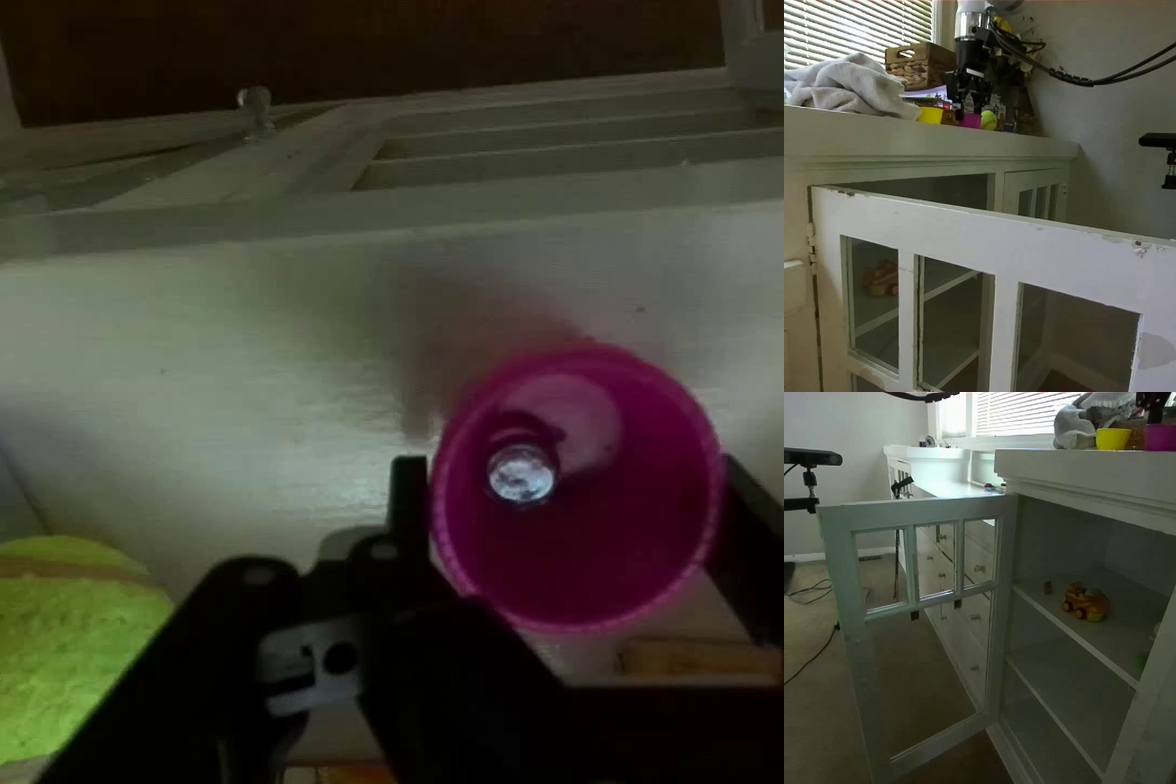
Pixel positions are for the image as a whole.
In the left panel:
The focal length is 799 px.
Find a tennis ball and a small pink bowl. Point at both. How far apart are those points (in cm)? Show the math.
Tennis ball: pixel (14, 653), depth ≈ 14.9 cm
Small pink bowl: pixel (589, 524), depth ≈ 17.0 cm
Gap across the image ≈ 11.4 cm
Depth gap = 17.0 − 14.9 = 2.1 cm
Distance = √(gap across the image² + depth gap²) = √(11.4² + 2.1²) = 11.6 cm
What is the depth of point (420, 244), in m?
0.165
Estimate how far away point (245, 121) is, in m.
0.668
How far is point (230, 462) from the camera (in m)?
0.187
